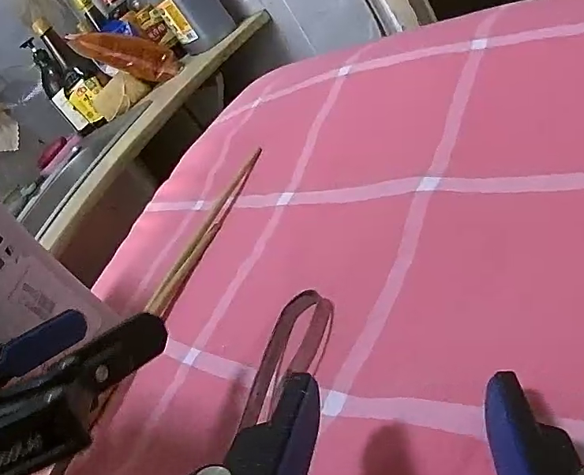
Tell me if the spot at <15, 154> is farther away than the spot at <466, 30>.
Yes
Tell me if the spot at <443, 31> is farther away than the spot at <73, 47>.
No
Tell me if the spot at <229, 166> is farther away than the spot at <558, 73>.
Yes
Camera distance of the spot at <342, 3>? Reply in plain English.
The z-distance from the camera to the spot at <342, 3> is 0.716 m.
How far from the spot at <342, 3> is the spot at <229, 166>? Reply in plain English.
As the crow flies, the spot at <229, 166> to the spot at <342, 3> is 0.489 m.
